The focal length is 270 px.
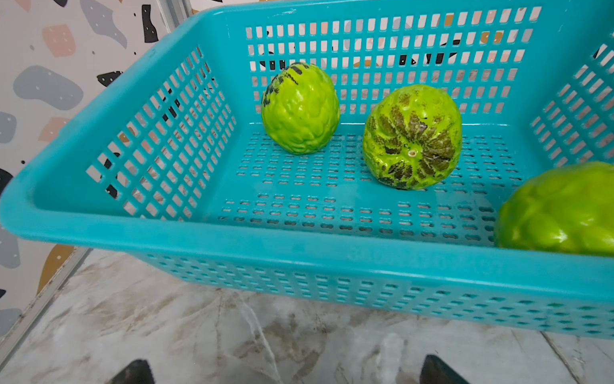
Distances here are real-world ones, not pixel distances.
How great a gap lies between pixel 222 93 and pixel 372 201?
0.18 m

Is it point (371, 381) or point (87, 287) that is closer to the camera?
point (371, 381)

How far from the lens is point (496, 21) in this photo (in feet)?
0.82

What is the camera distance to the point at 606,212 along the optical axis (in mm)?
130

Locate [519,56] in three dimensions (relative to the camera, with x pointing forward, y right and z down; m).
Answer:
(0.263, 0.185, -0.109)

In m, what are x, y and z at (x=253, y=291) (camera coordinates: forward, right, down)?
(0.180, -0.038, 0.065)

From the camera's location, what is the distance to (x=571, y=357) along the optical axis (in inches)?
6.02

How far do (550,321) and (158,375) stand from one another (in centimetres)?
21.4

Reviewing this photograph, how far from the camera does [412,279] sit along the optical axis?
78 mm

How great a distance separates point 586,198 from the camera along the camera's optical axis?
136 mm

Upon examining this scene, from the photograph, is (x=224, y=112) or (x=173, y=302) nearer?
(x=173, y=302)

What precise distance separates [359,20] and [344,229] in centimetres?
17.9

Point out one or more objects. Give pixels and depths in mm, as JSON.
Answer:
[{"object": "teal basket", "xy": [240, 249], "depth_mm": 86}]

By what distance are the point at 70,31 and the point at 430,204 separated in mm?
382

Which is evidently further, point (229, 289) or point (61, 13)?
point (61, 13)

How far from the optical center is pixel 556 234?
137 mm

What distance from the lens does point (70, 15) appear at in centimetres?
27.3

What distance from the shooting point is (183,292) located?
0.19 meters
